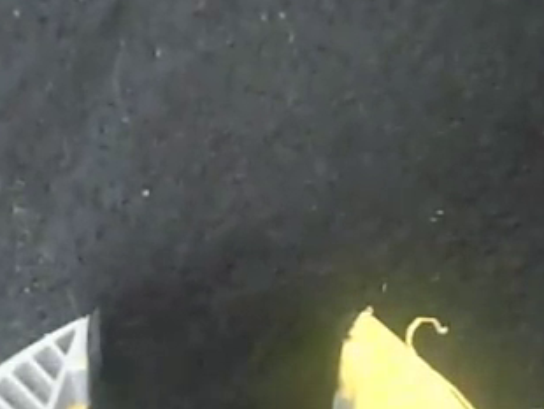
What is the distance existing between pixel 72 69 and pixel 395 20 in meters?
0.048

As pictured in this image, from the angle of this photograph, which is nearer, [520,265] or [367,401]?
[367,401]

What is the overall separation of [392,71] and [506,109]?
1.9 centimetres

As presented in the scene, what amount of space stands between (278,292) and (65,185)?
0.123ft

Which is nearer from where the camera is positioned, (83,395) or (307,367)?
(83,395)

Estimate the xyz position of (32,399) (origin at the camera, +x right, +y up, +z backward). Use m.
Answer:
(-0.032, -0.026, -0.102)

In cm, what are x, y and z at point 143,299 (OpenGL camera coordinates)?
(-2.0, -1.5, -12.4)

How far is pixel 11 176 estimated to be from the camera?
0.385ft

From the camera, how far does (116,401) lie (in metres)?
0.128

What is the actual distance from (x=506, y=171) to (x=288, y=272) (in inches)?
1.45

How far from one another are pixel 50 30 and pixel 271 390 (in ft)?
0.219

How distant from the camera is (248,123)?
12.1cm

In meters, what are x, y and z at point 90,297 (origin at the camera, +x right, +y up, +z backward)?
(-0.028, -0.015, -0.123)

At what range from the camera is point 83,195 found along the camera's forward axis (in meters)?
0.120

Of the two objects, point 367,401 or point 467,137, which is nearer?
point 367,401

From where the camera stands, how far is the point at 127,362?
0.415 feet

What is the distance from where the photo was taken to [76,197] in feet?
0.392

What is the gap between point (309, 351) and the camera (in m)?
0.131

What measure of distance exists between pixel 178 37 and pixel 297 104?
0.067 feet

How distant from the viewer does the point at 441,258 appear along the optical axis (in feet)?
0.429

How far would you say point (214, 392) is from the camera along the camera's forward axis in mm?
130
